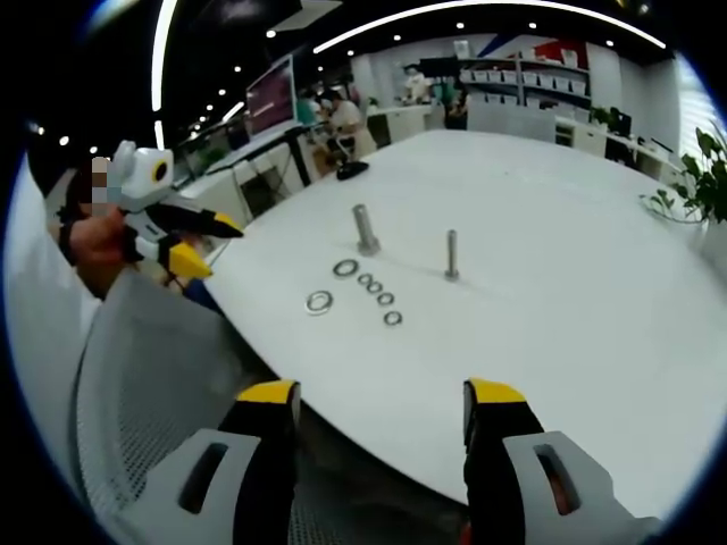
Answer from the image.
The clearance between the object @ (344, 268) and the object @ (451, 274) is 12 cm.
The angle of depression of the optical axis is 39 degrees.
